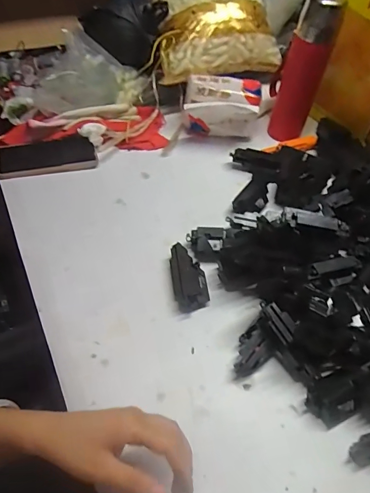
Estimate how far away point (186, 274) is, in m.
0.513
